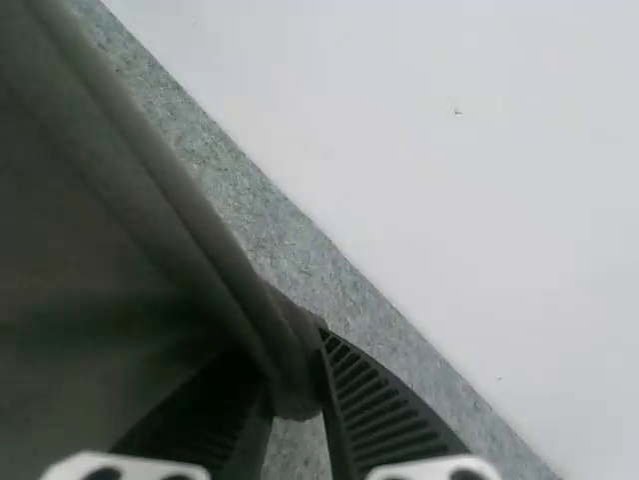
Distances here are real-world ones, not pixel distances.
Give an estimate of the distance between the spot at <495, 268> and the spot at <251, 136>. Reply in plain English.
Roughly 19.4 centimeters in a straight line.
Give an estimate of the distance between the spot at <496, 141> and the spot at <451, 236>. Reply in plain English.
Roughly 7.7 centimeters in a straight line.
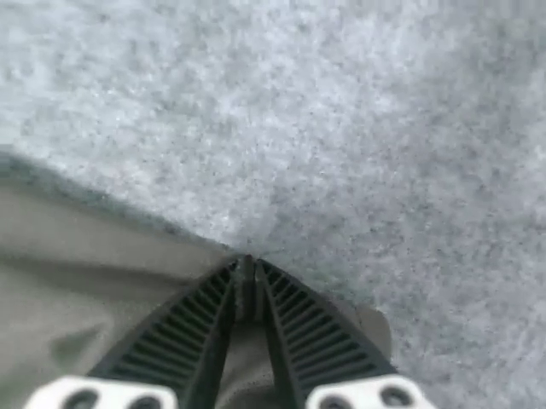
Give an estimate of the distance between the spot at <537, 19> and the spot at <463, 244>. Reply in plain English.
Roughly 7.3 centimeters in a straight line.
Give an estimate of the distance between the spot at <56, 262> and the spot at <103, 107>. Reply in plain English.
Roughly 4.7 centimeters in a straight line.
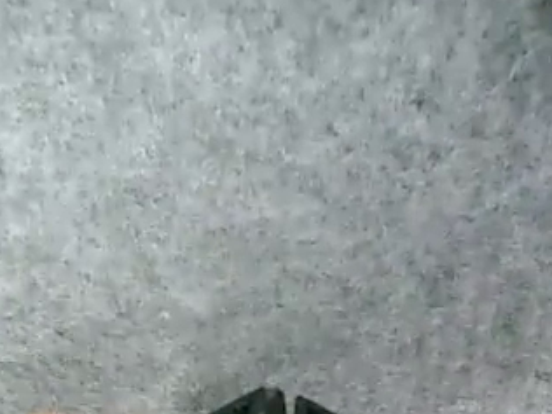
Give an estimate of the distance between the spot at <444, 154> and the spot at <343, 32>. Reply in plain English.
Roughly 3.4 centimeters in a straight line.
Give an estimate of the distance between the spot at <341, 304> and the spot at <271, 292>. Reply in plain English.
Roughly 1.8 centimeters in a straight line.
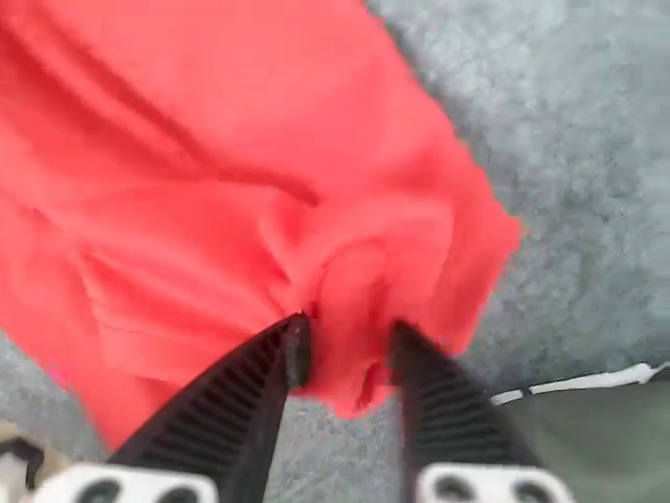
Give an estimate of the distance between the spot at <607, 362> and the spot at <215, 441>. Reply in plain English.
Roughly 21.4 centimeters in a straight line.
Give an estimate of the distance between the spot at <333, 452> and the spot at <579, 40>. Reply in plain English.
Roughly 20.9 centimeters in a straight line.
